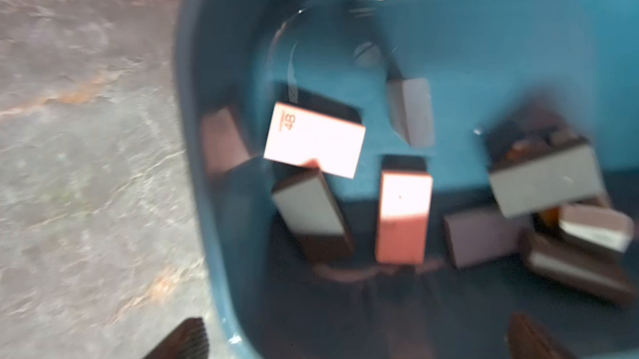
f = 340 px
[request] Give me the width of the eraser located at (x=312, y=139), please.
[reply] 1.0 in
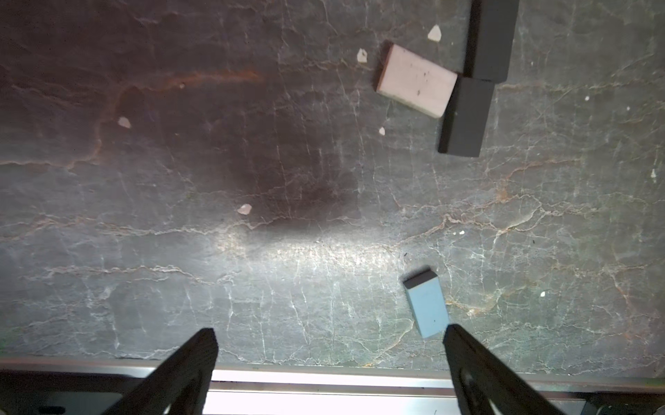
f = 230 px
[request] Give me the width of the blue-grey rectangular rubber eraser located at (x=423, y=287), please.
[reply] 1.0 in
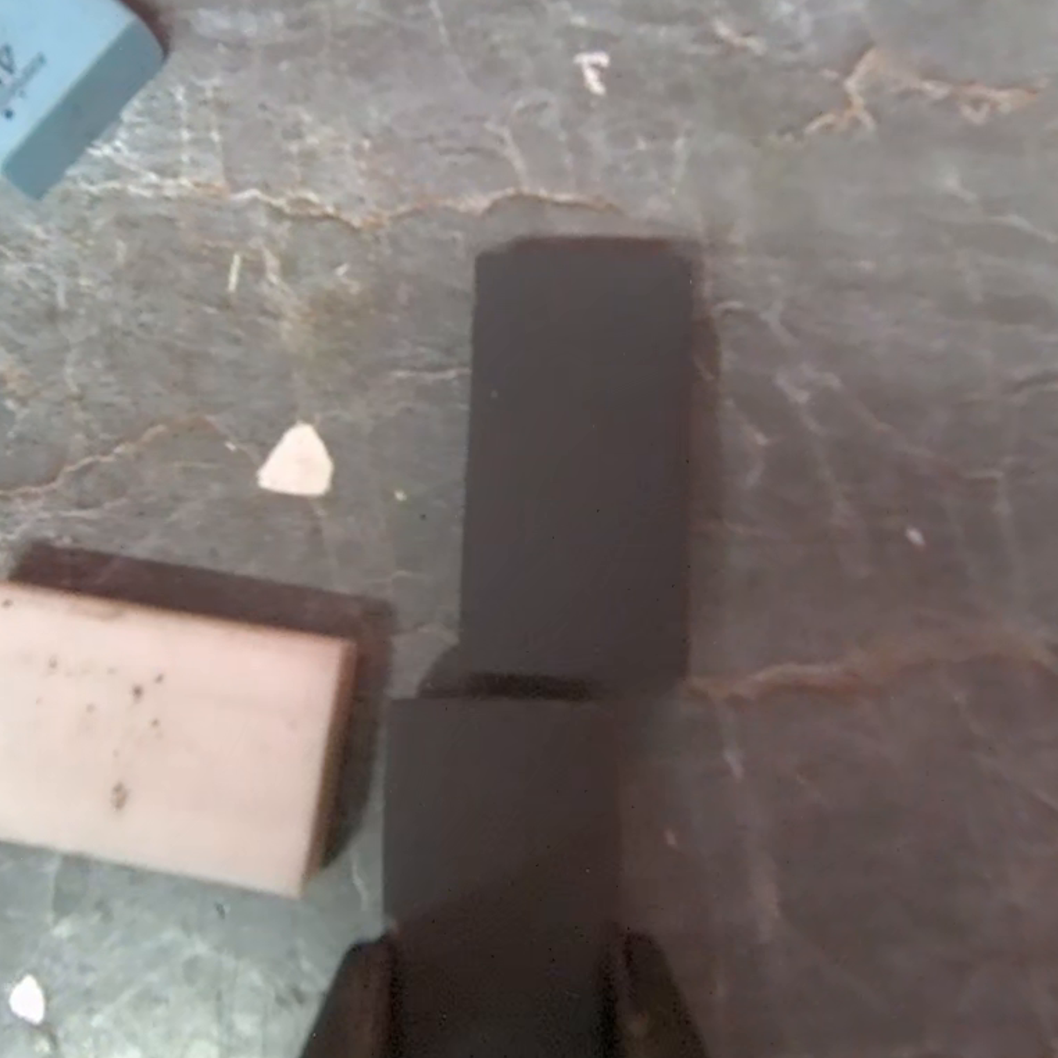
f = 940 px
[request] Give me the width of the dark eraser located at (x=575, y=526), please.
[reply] 0.9 in
